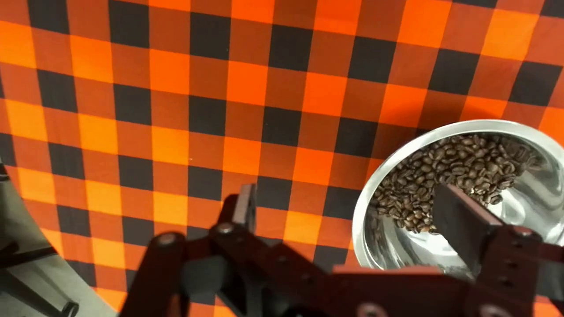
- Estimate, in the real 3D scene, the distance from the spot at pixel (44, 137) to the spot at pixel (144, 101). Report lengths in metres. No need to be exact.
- About 0.13 metres
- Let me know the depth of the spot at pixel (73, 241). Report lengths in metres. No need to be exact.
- About 0.42 metres
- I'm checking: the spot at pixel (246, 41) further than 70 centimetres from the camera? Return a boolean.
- False
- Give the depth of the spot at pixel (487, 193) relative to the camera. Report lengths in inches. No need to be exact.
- About 13 inches
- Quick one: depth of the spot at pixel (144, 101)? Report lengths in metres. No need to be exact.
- About 0.34 metres
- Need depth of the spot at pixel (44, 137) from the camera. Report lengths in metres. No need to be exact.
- About 0.36 metres
